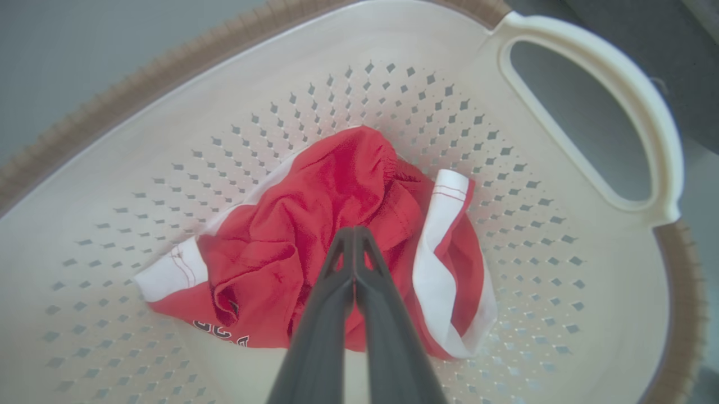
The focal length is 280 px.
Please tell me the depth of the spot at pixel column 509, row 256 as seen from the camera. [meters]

0.205m.

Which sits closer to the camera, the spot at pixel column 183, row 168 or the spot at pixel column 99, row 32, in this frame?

The spot at pixel column 183, row 168.

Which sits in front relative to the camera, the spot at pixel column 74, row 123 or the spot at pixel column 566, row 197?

The spot at pixel column 74, row 123.

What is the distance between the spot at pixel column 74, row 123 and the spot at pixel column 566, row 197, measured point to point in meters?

0.230m.

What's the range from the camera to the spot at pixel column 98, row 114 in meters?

0.099m.

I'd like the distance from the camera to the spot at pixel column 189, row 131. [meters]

0.137m.

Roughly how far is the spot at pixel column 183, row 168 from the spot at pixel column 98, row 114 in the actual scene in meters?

0.057m.

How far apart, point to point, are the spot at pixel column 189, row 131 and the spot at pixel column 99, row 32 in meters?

0.279m.

